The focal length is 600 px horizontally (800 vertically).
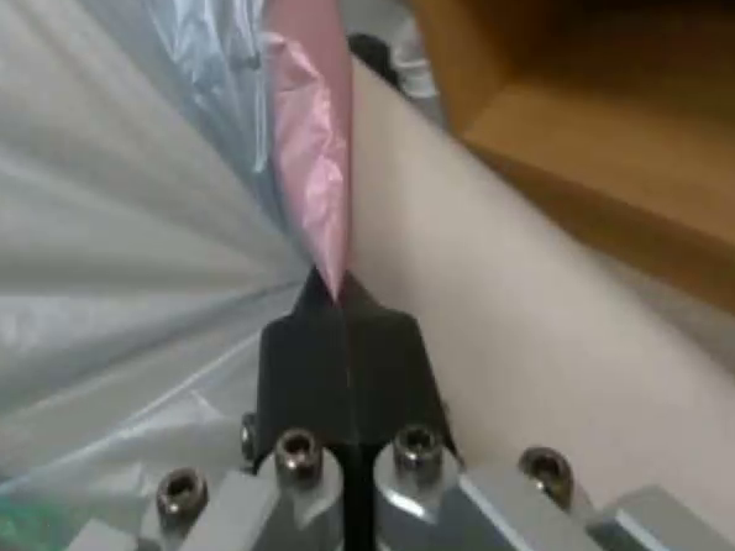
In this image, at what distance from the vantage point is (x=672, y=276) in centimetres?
50.5

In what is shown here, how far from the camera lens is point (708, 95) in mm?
508

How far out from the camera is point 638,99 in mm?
545

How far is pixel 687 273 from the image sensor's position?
49.1 cm
